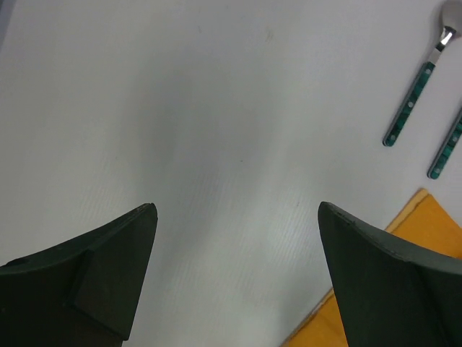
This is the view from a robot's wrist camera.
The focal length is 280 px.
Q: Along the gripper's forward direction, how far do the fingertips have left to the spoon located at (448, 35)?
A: The spoon located at (448, 35) is 11.1 inches ahead.
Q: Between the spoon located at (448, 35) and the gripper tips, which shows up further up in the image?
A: The spoon located at (448, 35) is further up in the image.
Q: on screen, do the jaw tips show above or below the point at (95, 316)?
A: The jaw tips appear above the point at (95, 316) in the picture.
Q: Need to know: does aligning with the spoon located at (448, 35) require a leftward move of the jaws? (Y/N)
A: N
